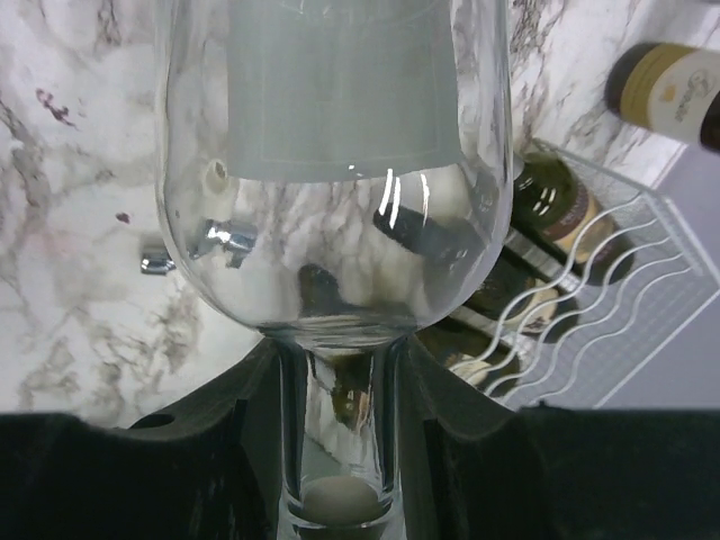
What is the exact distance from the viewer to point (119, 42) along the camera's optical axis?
26.7 cm

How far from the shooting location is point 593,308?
50.3 centimetres

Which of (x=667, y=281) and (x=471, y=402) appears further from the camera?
(x=667, y=281)

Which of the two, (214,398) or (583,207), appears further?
(583,207)

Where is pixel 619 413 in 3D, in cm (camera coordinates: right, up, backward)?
(1.9, -1.1, -3.3)

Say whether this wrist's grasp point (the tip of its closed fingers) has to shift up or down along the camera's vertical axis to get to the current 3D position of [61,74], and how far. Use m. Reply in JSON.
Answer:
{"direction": "up", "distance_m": 0.141}

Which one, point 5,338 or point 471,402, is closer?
point 471,402

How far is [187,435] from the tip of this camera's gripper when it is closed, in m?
0.09

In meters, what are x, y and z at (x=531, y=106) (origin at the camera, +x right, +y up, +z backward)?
(0.158, 0.157, -0.413)

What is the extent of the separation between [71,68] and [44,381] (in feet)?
0.87

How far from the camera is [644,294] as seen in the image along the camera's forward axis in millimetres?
477

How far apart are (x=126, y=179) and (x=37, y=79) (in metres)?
0.08

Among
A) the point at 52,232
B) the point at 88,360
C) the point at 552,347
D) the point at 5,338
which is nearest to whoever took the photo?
the point at 52,232

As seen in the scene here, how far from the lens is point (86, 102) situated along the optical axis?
0.912ft

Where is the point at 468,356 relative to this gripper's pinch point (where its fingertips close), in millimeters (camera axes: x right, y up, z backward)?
(115, -67, -311)

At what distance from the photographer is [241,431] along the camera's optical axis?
0.254 feet

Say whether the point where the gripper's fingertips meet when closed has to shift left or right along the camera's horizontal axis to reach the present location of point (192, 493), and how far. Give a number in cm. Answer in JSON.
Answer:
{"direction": "left", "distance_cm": 1.7}

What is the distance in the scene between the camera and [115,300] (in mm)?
361

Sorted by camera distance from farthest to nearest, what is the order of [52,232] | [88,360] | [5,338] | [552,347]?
[552,347], [88,360], [5,338], [52,232]

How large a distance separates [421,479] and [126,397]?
0.43m

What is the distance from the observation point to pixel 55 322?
0.35m

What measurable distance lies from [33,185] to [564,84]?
1.460 feet

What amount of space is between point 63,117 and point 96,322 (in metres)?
0.17

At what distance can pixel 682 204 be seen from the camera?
1.781ft

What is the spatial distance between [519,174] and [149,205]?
29.7 centimetres

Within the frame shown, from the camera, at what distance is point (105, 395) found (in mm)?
409

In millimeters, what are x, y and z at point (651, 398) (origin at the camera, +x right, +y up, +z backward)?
(357, -155, -540)
